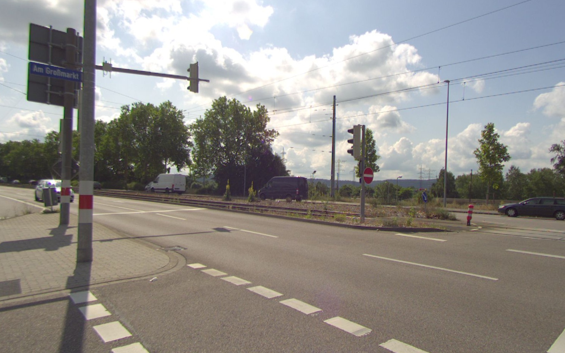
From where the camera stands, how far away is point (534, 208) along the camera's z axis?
25900mm

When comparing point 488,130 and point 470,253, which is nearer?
point 470,253

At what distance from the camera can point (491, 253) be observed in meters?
7.91

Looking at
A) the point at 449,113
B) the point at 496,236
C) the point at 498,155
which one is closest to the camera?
the point at 496,236

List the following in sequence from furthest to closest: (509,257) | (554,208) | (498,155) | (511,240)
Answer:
(498,155) > (554,208) > (511,240) > (509,257)

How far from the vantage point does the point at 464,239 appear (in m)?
9.82

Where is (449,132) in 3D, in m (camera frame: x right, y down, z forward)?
(18.00, -4.19, 37.07)

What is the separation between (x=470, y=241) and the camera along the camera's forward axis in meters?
9.60

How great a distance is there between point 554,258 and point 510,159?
31.3 meters

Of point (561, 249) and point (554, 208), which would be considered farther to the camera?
point (554, 208)

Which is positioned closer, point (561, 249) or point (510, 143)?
point (561, 249)

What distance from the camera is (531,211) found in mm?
26066

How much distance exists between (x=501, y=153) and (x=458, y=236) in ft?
95.7

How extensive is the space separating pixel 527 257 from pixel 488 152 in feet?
110

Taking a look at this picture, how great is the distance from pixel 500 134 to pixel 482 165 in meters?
3.16

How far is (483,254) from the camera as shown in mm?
7761

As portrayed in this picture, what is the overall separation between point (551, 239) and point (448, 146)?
95.0 feet

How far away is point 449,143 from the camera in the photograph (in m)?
37.0

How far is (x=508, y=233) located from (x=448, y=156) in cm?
2806

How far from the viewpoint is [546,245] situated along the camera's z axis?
908cm

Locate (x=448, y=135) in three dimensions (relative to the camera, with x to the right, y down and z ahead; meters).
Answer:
(17.96, -3.83, 37.01)

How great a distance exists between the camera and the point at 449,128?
3705cm

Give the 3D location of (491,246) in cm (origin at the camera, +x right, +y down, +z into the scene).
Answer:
(532, 161, 882)
